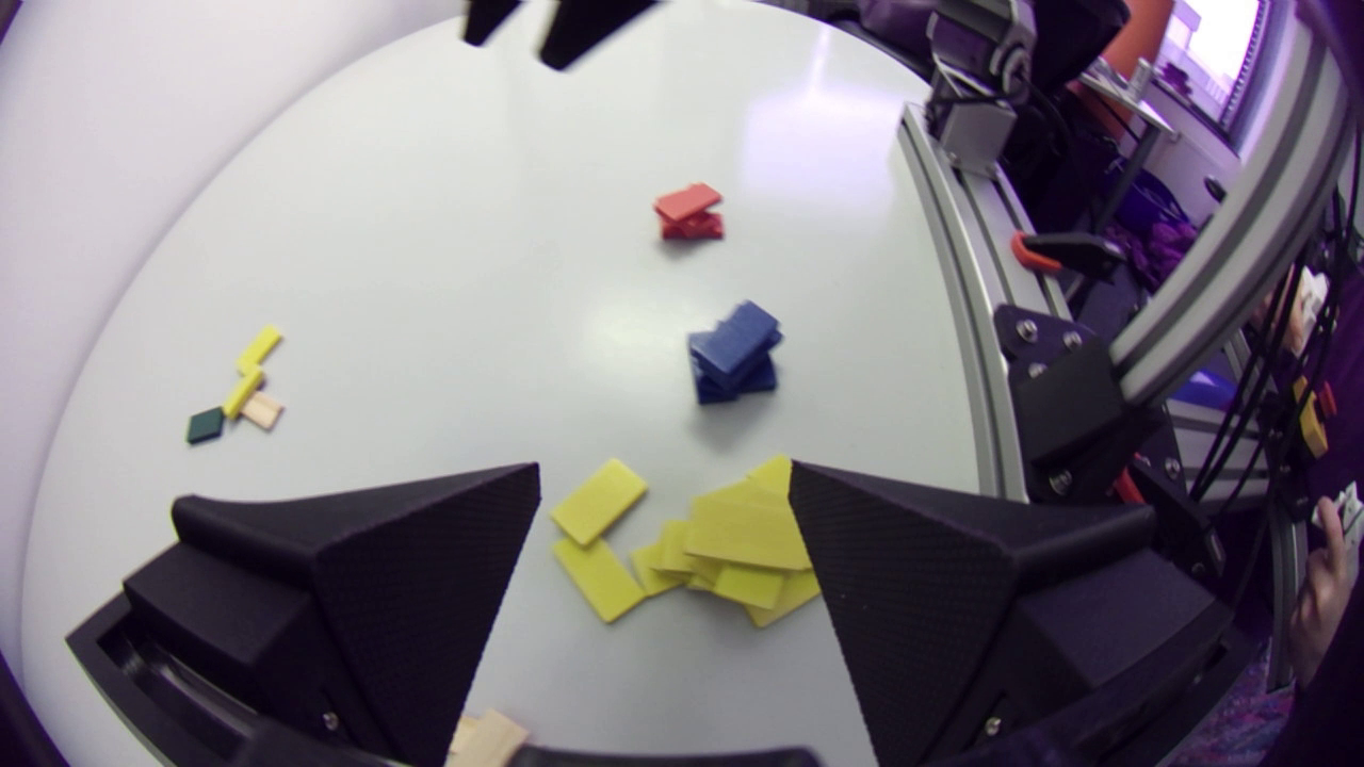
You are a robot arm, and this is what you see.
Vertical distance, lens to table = 8.4 in
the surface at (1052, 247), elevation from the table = 2.2 in
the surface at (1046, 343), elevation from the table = 1.8 in
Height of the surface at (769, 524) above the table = 1.6 in
